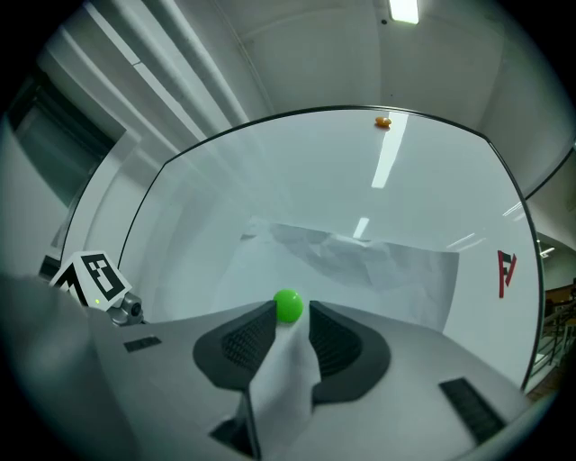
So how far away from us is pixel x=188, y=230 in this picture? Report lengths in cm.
Somewhere near 21.2 cm.
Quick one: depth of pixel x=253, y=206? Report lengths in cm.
I'd estimate 18.2 cm.
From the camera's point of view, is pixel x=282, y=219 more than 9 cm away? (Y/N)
Y
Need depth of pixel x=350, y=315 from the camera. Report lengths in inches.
Its depth is about 3.2 in.
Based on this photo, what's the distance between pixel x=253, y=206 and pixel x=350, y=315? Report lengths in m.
Around 0.165 m.
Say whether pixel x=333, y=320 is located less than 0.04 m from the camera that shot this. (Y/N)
N
